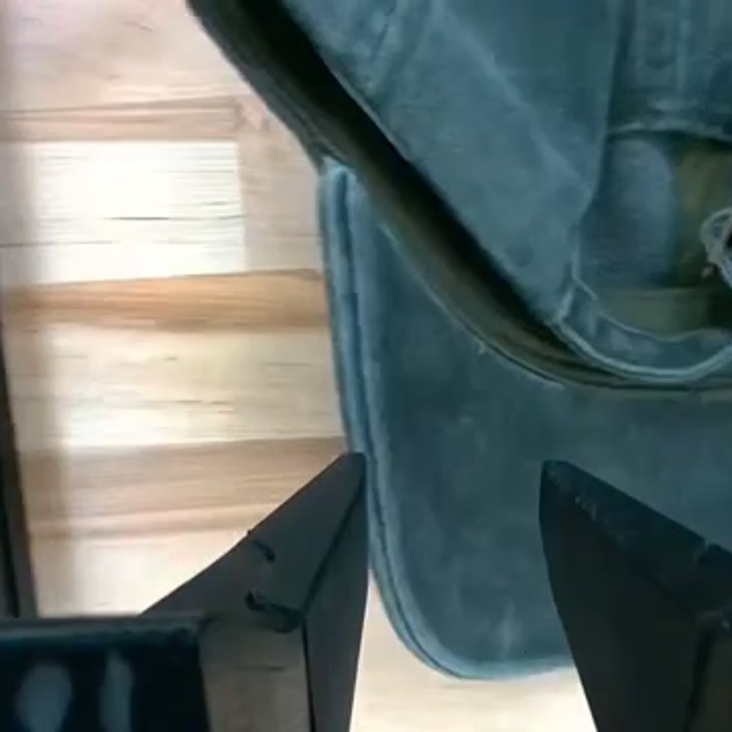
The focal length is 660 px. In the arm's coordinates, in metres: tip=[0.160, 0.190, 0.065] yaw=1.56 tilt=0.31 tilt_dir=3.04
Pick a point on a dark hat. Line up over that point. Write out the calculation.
Dark hat: pixel (684, 216)
Spot straight below the gripper: (447, 456)
Offset right in the image: about 0.055 m
Offset up in the image: about 0.053 m
Image right, in the arm's axes = (cos(yaw), sin(yaw)) = (cos(1.56), sin(1.56)) = (0.011, 1.000)
Image up, in the arm's axes = (-sin(yaw), cos(yaw)) = (-1.000, 0.011)
Move = offset right * image right + offset up * image up = 0.055 * (0.011, 1.000) + 0.053 * (-1.000, 0.011) = (-0.052, 0.056) m
Target = tip + move = (0.160, 0.190) + (-0.052, 0.056) = (0.108, 0.246) m
Length of the move = sqrt((-0.052)^2 + 0.056^2) = 0.076 m
Already lined up (within 0.02 m)? 0.076 >= 0.02, so no
